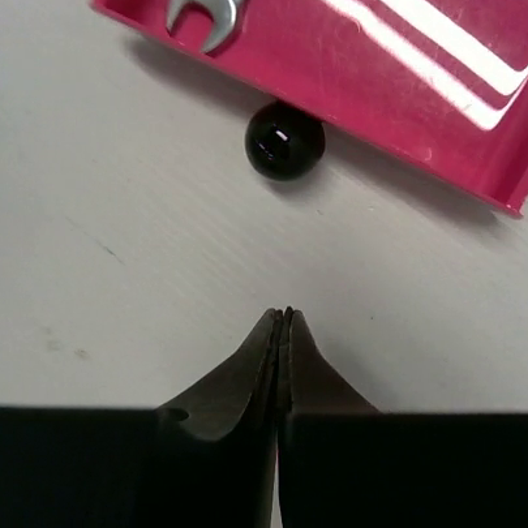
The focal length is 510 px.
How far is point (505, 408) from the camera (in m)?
0.21
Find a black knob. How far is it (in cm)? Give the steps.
Location: (286, 138)
Opposite edges: (247, 127), (317, 159)
Size in pixels = √((317 − 247)² + (159 − 127)²) = 77 px
True size ≈ 2.8 cm
Depth = focal length × true size / size in pixels = 510 × 2.8 / 77 = 18.5 cm
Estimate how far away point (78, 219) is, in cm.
23.4
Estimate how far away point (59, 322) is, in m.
0.24
